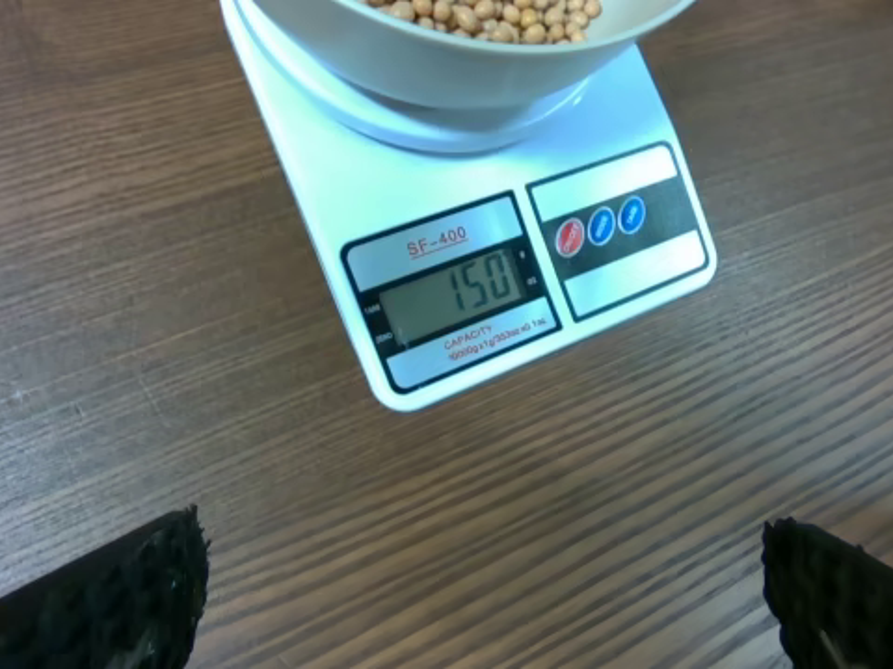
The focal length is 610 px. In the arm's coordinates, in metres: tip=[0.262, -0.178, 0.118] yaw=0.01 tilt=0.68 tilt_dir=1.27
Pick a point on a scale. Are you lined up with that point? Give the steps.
Scale: pixel (508, 229)
Where the gripper would land if lowered straight down: (412, 490)
Offset right in the image ≈ 0.030 m
Offset up in the image ≈ 0.096 m
Image right, in the arm's axes = (cos(yaw), sin(yaw)) = (cos(0.01), sin(0.01)) = (1.000, 0.010)
Image up, in the arm's axes = (-sin(yaw), cos(yaw)) = (-0.010, 1.000)
Move = offset right × image right + offset up × image up = 0.030 × (1.000, 0.010) + 0.096 × (-0.010, 1.000) = (0.029, 0.096) m
New position = tip + move = (0.262, -0.178) + (0.029, 0.096) = (0.291, -0.082) m
Distance to move = √(0.029² + 0.096²) = 0.100 m
Lined up (within 0.02 m)? 0.100 ≥ 0.02, so no
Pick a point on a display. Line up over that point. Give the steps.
Display: pixel (467, 288)
Where the gripper would land if lowered straight down: (412, 490)
Offset right in the image ≈ 0.016 m
Offset up in the image ≈ 0.073 m
Image right, in the arm's axes = (cos(yaw), sin(yaw)) = (cos(0.01), sin(0.01)) = (1.000, 0.010)
Image up, in the arm's axes = (-sin(yaw), cos(yaw)) = (-0.010, 1.000)
Move = offset right × image right + offset up × image up = 0.016 × (1.000, 0.010) + 0.073 × (-0.010, 1.000) = (0.015, 0.073) m
New position = tip + move = (0.262, -0.178) + (0.015, 0.073) = (0.277, -0.105) m
Distance to move = √(0.015² + 0.073²) = 0.075 m
Already lined up (within 0.02 m)? 0.075 ≥ 0.02, so no
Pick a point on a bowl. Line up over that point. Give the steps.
Bowl: pixel (438, 71)
Where the gripper would land if lowered straight down: (412, 490)
Offset right in the image ≈ -0.006 m (as if seen from straight overhead; perspective puts the point's pixel right of the landing spot)
Offset up in the image ≈ 0.110 m
Image right, in the arm's axes = (cos(yaw), sin(yaw)) = (cos(0.01), sin(0.01)) = (1.000, 0.010)
Image up, in the arm's axes = (-sin(yaw), cos(yaw)) = (-0.010, 1.000)
Move = offset right × image right + offset up × image up = -0.006 × (1.000, 0.010) + 0.110 × (-0.010, 1.000) = (-0.007, 0.110) m
New position = tip + move = (0.262, -0.178) + (-0.007, 0.110) = (0.255, -0.068) m
Distance to move = √((-0.007)² + 0.110²) = 0.110 m
Already lined up (within 0.02 m)? 0.110 ≥ 0.02, so no
